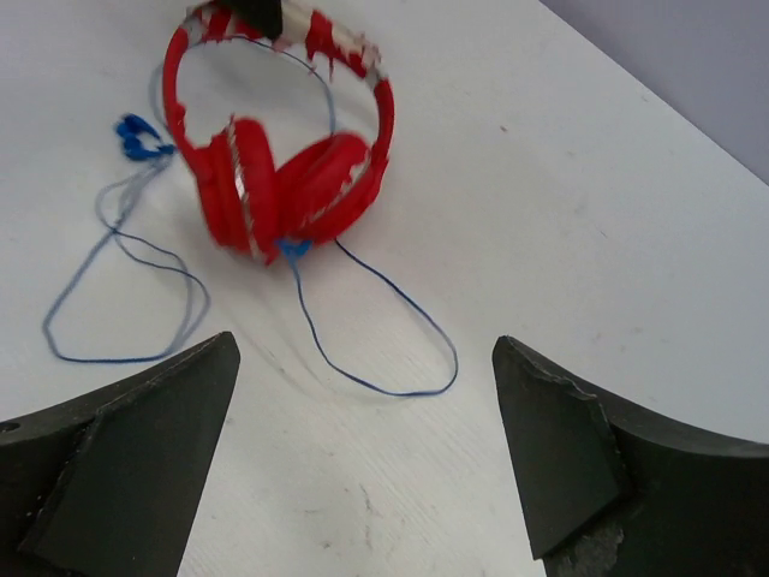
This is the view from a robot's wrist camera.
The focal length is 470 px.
**If you nudge a selection box from the plug to the headphones on this image using arrow keys, do you press right or left?**
Right

**If a scanner moves across this frame left to right, which of the plug or the headphones gets scanned earlier?**
The plug

